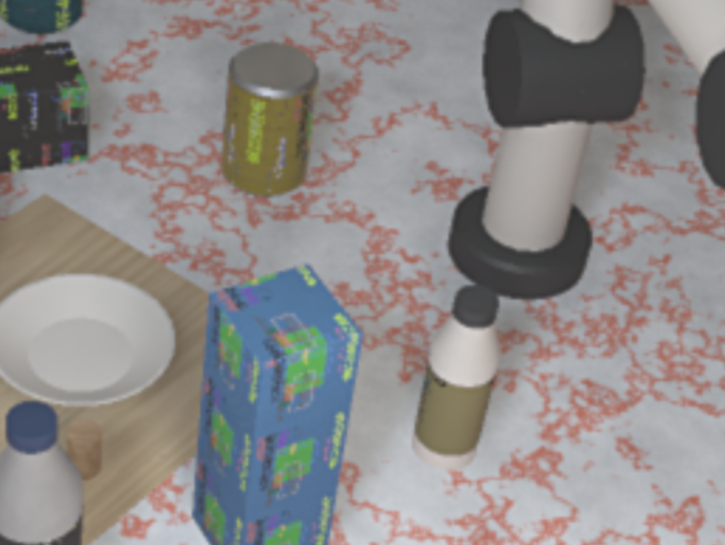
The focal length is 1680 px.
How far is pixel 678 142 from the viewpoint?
153.9cm

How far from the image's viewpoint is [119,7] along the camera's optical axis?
1602 mm

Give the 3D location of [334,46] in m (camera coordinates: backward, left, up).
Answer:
(-1.592, 0.027, 0.212)

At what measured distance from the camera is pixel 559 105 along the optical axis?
124.0cm

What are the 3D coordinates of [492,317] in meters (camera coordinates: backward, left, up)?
(-1.128, -0.086, -0.030)

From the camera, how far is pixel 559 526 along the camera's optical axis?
118.4 centimetres

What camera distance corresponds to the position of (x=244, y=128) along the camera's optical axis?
4.494 ft

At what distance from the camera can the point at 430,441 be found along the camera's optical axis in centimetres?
119.7

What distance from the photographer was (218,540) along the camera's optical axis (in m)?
1.114

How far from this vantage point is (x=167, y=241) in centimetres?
135.9

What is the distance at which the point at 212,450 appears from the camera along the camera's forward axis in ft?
3.532

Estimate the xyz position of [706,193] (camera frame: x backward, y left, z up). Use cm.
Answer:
(-148.8, -29.7, 6.8)
